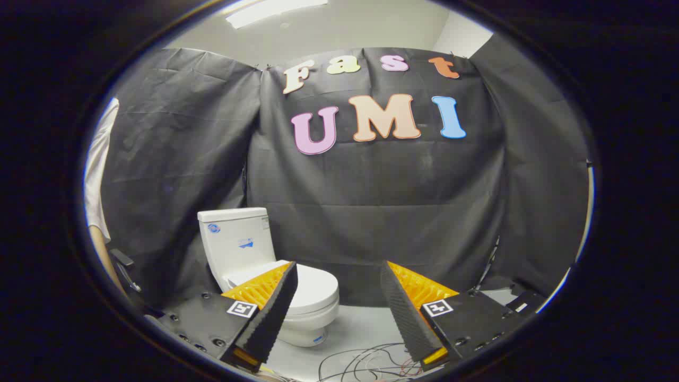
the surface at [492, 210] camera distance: 27 in
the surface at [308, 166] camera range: 37 in
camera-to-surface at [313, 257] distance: 38 in
